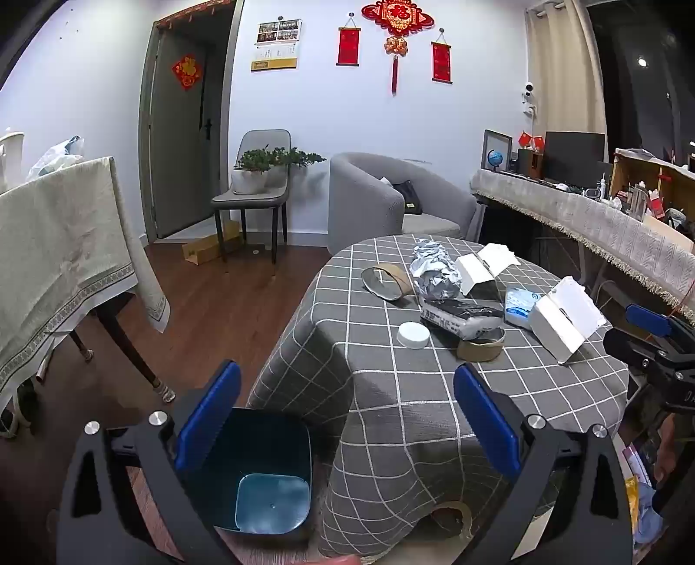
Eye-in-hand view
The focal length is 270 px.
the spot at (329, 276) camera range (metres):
0.4
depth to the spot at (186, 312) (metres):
1.1
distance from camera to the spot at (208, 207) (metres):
2.5
